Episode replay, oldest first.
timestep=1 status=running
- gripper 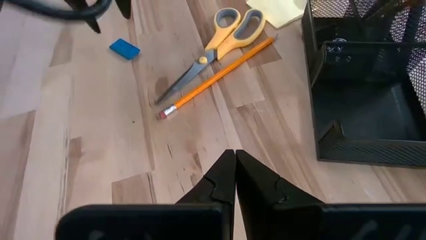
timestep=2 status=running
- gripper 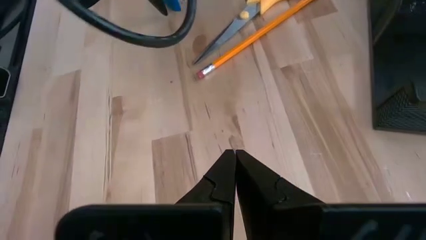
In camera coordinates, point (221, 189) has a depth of 65 millimeters.
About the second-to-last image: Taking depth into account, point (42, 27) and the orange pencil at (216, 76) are 302 millimeters apart.
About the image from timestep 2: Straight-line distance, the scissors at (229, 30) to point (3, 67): 292 millimeters.
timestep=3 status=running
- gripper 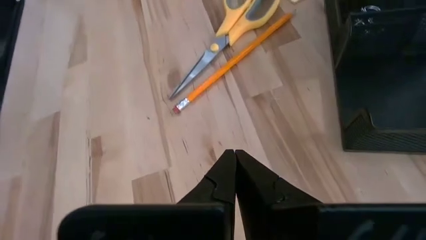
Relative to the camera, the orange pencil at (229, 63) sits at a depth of 238 millimeters.
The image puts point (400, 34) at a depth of 183 millimeters.
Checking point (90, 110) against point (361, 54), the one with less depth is point (361, 54).
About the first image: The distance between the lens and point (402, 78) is 229 millimeters.
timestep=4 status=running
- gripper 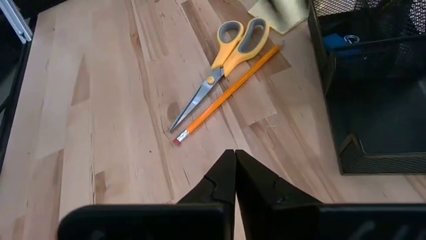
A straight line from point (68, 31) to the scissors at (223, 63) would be 357 millimeters long.
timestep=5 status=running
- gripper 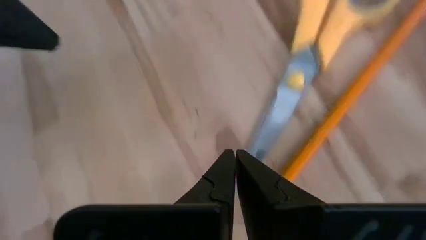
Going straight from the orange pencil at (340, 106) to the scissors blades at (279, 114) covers 34 millimeters.
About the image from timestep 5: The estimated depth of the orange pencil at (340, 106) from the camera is 126 millimeters.
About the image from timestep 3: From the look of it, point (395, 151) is 167 millimeters from the camera.
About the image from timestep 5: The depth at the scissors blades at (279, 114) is 133 millimeters.
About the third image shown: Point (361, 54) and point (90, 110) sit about 296 millimeters from each other.
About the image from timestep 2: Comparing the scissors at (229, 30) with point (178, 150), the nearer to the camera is point (178, 150).
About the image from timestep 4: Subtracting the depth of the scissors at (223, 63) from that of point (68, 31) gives 153 millimeters.
